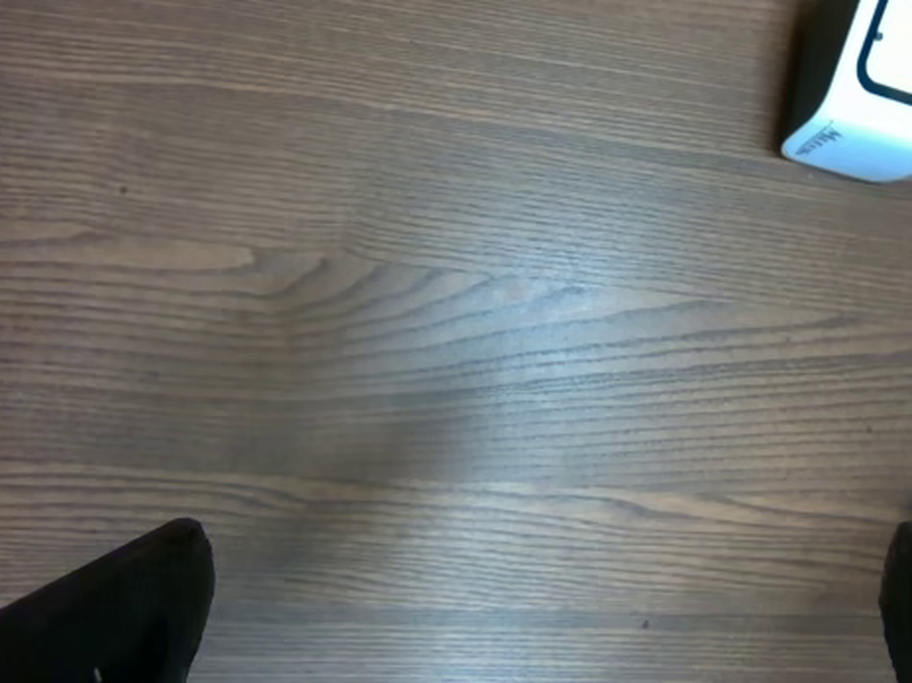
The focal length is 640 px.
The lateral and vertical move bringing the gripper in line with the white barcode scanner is twenty centimetres to the right and seven centimetres up.
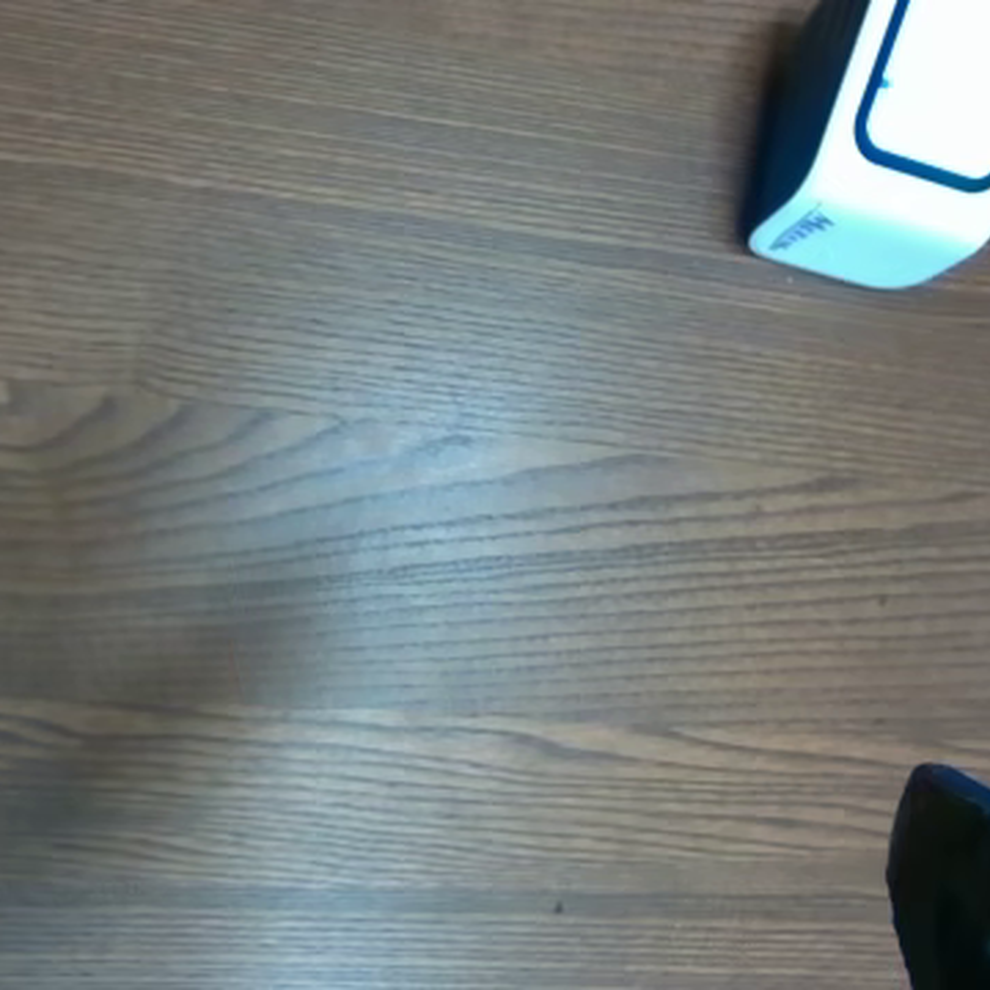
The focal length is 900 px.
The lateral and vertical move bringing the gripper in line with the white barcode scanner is twenty centimetres to the right and seven centimetres up.
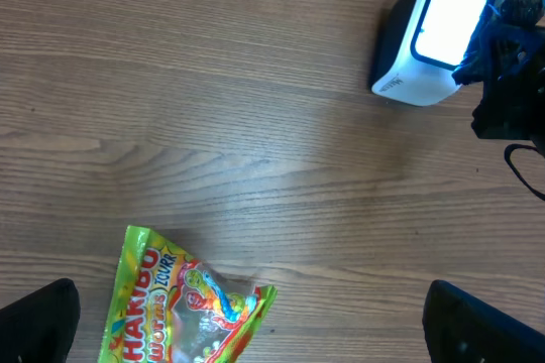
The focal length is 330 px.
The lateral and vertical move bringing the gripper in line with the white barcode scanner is nineteen centimetres to the right and seven centimetres up.
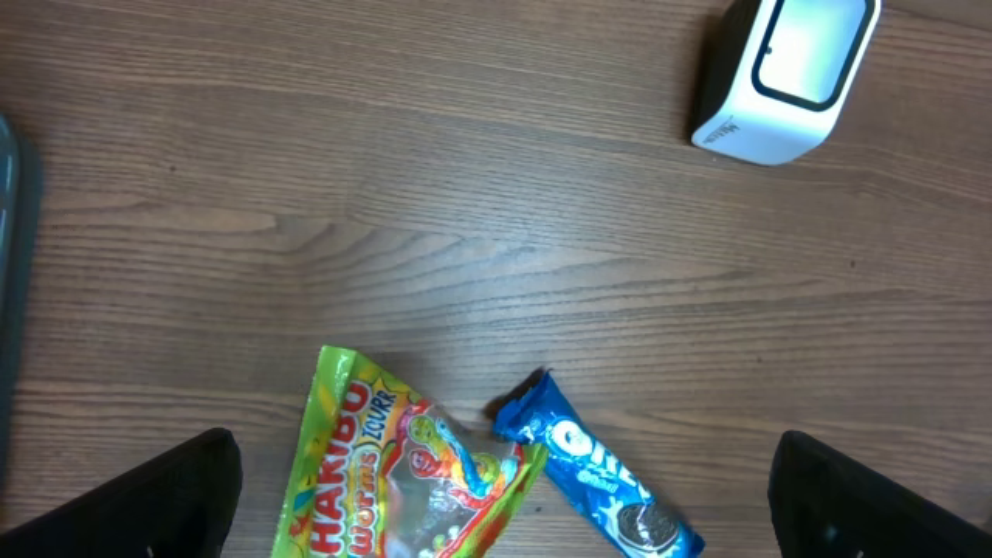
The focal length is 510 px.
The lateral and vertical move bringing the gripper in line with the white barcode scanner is twenty centimetres to the right and seven centimetres up.
